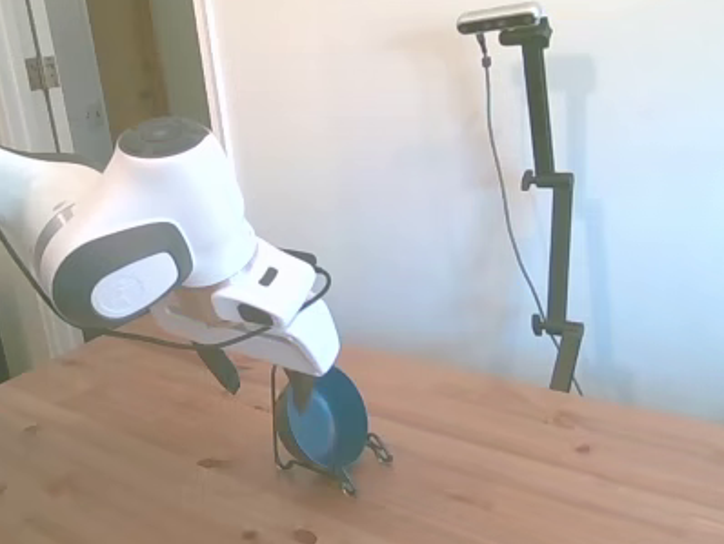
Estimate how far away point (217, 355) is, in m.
0.745
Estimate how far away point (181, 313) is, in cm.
70.5
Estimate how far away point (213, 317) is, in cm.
62.7
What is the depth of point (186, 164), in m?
0.540
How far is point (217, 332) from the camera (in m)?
0.690
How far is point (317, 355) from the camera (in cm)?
62.9
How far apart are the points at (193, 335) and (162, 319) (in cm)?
3.8
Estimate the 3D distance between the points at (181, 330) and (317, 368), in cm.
16.0
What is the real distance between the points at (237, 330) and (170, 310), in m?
0.083
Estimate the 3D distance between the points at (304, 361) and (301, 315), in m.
0.051
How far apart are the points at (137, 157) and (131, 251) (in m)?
0.071
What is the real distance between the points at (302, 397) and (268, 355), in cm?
8.0
